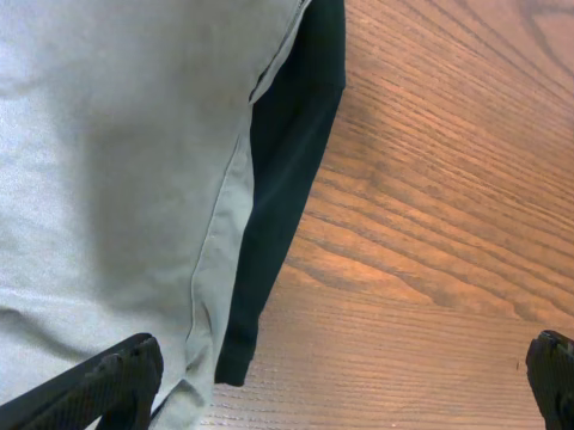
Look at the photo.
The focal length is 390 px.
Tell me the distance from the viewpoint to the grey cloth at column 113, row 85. 16.8 cm
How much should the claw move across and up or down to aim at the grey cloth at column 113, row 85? 10.1 cm left / 4.9 cm up
